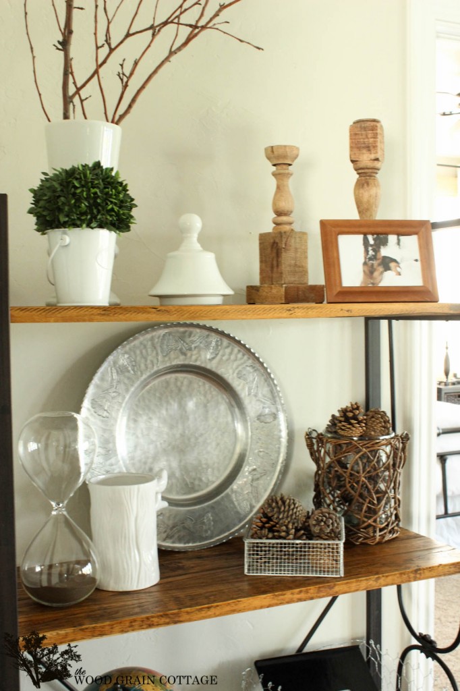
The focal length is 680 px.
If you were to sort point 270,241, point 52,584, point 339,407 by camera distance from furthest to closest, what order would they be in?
1. point 339,407
2. point 270,241
3. point 52,584

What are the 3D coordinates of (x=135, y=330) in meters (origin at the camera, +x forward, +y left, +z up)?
(1.21, 0.17, 0.03)

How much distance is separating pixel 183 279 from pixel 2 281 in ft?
1.00

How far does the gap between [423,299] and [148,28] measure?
0.64 m

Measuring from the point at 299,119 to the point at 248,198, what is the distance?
7.4 inches

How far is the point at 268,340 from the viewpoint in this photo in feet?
4.29

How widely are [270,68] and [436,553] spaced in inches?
36.5

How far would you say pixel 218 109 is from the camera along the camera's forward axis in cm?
124

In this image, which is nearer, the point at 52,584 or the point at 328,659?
the point at 52,584

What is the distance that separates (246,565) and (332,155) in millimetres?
778

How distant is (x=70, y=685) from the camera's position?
3.81 feet

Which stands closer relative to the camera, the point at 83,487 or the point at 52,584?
the point at 52,584

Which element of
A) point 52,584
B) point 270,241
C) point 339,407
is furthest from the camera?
point 339,407

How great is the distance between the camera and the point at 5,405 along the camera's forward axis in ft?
2.75

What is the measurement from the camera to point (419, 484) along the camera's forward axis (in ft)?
4.69

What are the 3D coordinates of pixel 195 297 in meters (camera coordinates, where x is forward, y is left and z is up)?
(1.06, 0.05, 0.08)

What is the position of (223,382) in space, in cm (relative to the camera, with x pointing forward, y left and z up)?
(123, 1, -7)

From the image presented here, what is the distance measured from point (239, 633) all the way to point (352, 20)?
1206mm

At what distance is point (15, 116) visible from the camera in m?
1.10

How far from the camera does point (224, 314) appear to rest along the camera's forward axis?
1009mm

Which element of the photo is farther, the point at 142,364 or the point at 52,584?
the point at 142,364

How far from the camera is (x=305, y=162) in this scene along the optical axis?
1.31m

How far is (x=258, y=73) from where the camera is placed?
49.8 inches
